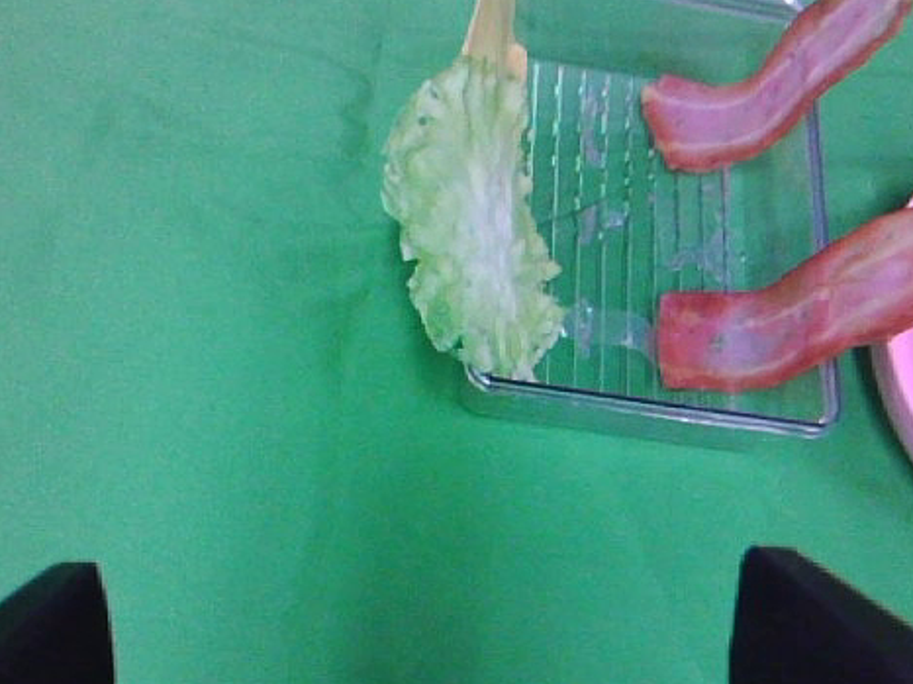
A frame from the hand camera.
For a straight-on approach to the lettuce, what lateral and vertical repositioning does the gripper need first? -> Roughly 0.6 inches right and 0.7 inches up.
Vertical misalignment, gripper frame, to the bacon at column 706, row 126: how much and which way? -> Jog 0.8 inches up.
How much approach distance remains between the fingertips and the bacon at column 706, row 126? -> 13.3 inches from the fingertips.
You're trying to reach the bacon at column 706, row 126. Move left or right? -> Right, judging by the image.
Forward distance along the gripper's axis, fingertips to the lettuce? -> I'd say 8.9 inches.
